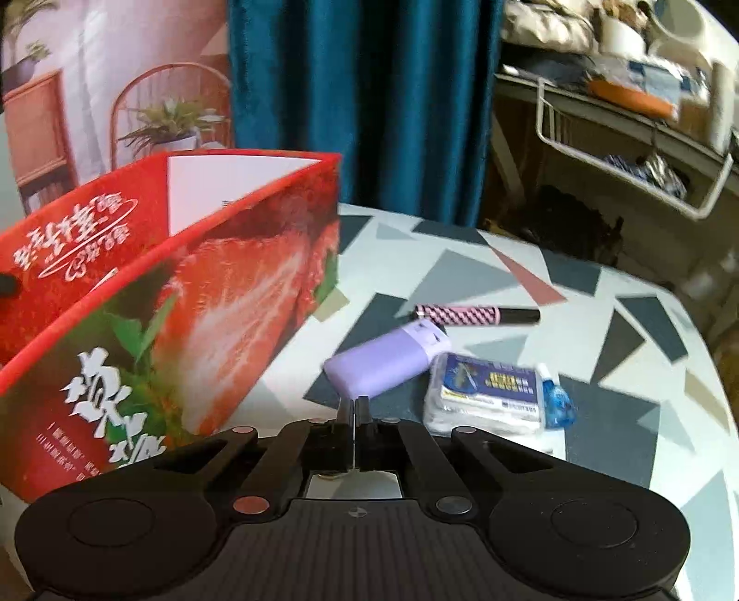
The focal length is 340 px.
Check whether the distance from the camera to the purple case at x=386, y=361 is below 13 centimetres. nope
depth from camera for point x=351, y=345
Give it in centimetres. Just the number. 27.9
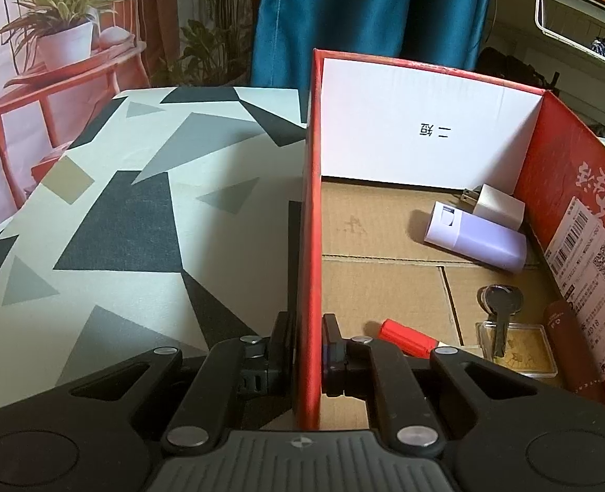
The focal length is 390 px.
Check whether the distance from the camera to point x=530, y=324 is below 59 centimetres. yep
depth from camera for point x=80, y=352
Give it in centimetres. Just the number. 23.0
